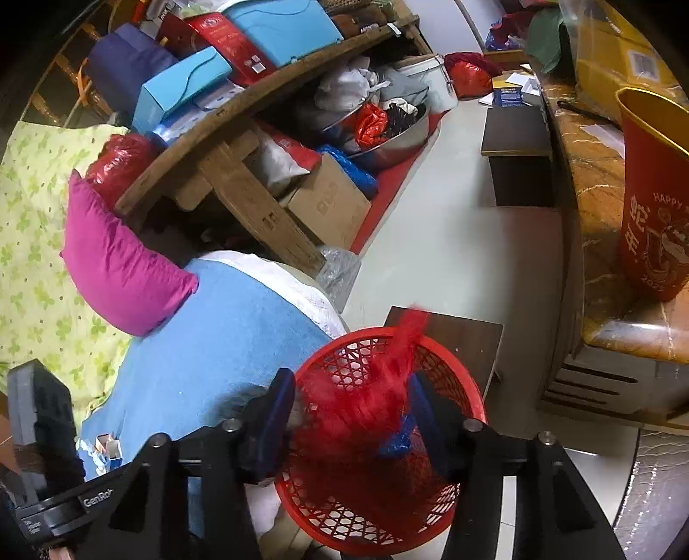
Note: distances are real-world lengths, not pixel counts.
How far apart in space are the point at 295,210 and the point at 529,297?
27.30 inches

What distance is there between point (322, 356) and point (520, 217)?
0.703m

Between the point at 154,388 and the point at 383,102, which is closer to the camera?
the point at 154,388

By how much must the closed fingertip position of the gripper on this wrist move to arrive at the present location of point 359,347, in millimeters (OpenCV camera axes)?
(11, 14, 176)

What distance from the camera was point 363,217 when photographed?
3.328 feet

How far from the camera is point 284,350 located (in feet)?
1.081

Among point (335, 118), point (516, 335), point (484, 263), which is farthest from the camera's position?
point (335, 118)

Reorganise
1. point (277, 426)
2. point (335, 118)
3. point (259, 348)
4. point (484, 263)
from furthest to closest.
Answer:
point (335, 118) > point (484, 263) > point (259, 348) > point (277, 426)

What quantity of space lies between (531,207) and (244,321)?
81.7 cm

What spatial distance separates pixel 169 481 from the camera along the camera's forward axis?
5.0cm

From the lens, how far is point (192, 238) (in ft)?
3.480

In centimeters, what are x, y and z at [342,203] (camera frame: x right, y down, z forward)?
(-2.5, -36.5, 91.7)

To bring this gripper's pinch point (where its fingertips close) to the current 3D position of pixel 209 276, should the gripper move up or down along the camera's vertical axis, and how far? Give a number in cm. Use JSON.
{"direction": "up", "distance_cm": 9.1}

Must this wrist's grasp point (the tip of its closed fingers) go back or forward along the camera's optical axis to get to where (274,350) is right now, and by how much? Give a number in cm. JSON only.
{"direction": "forward", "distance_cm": 19.7}

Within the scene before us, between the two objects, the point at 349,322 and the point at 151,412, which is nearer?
the point at 151,412

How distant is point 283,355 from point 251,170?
56.8 centimetres

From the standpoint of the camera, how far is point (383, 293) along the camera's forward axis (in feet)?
2.561

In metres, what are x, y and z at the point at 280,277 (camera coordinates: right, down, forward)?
(-0.107, -0.042, 0.407)

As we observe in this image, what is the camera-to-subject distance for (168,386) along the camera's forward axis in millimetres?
354

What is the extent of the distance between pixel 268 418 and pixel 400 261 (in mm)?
771

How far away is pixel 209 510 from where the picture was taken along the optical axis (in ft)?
0.139

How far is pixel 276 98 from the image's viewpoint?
0.567m

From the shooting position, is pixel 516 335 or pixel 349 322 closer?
pixel 516 335

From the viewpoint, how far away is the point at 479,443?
0.069 m

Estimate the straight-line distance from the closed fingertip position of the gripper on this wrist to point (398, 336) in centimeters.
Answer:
14.7

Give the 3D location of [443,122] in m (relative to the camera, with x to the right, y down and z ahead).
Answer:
(0.531, -1.024, 1.161)

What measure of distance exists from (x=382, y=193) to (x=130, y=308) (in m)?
0.998
